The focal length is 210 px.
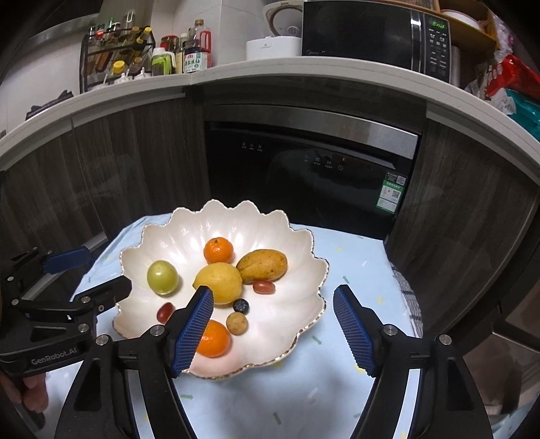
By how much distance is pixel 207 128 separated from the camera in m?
0.58

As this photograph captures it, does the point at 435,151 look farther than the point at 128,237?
No

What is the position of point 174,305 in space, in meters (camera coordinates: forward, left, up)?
(0.255, 0.138, -0.102)

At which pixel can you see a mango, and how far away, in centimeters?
[262, 265], 28.3 centimeters

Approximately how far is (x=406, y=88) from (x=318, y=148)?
0.773 feet

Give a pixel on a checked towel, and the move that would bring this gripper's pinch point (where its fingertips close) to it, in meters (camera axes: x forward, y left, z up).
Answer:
(409, 304), offset (0.135, -0.216, -0.077)

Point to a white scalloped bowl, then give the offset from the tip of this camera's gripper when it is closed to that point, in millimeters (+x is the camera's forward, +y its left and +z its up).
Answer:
(303, 243), offset (165, -42, 21)

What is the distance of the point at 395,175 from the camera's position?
35.0 cm

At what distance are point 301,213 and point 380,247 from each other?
9.43 inches

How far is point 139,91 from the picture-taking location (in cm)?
36.1

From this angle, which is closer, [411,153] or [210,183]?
[411,153]

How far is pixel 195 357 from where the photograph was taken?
194mm

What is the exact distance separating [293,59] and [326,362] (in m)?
0.51

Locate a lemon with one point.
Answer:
(218, 282)

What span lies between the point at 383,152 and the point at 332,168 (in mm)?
121

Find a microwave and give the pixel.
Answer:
(375, 32)

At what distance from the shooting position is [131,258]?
25.3 centimetres

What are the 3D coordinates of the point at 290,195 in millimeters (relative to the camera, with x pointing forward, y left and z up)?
(535, -44, 98)

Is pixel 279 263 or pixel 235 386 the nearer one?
pixel 235 386

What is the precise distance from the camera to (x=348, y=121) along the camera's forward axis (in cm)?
35.0

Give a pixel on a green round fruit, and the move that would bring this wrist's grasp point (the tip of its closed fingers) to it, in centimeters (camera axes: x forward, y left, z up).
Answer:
(162, 277), offset (11.7, 15.1, -2.4)

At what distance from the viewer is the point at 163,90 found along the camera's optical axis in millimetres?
435

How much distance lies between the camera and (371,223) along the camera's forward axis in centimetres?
43.7
